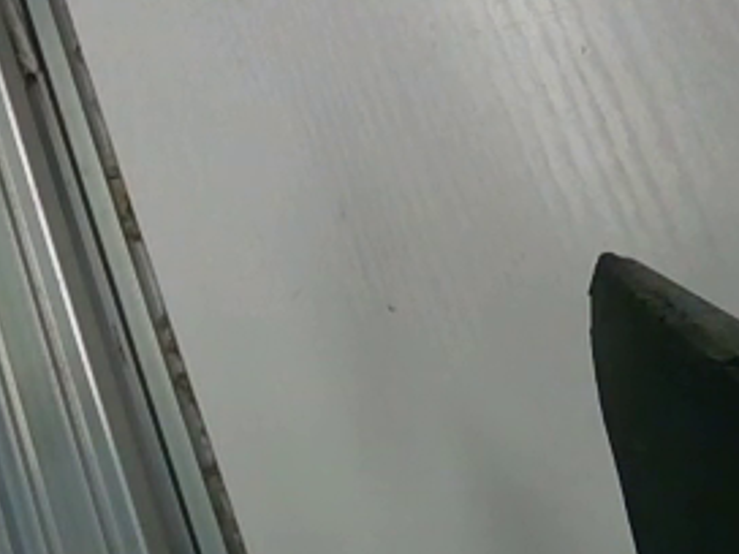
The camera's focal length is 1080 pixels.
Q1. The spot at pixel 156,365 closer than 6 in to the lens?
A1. No

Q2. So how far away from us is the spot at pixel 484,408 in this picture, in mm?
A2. 280 mm

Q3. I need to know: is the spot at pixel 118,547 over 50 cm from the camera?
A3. No

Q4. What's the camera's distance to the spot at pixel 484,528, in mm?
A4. 282 mm

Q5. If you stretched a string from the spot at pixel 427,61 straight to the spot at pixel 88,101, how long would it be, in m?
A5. 0.136 m

